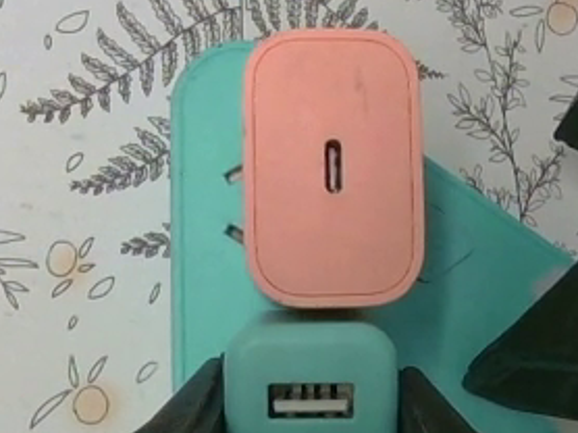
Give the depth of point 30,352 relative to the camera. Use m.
Point 30,352 sits about 0.19 meters away.

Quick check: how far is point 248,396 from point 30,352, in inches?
The distance is about 3 inches.

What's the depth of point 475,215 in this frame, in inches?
7 inches.

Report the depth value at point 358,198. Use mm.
It's 123 millimeters away.

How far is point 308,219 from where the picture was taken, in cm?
12 centimeters or so.

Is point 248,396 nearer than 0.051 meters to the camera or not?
No

